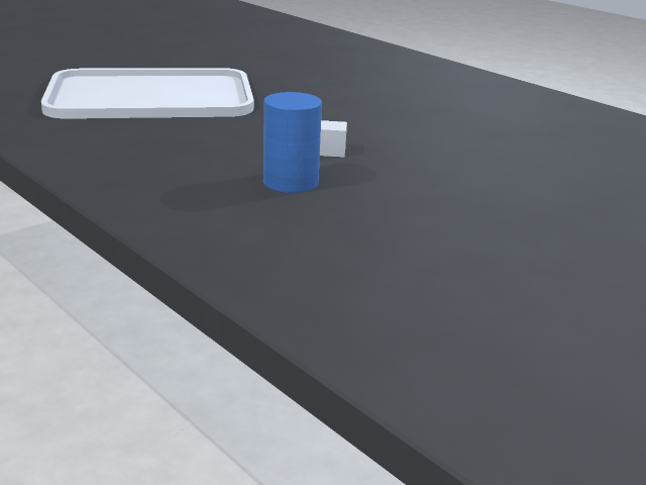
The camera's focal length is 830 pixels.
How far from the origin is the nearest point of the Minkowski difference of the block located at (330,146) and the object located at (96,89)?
11.5 centimeters
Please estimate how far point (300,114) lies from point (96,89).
35.2 centimeters
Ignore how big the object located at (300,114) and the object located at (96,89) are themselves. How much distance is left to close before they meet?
15.8 centimeters
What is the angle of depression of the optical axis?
27°
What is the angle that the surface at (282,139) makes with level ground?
90°
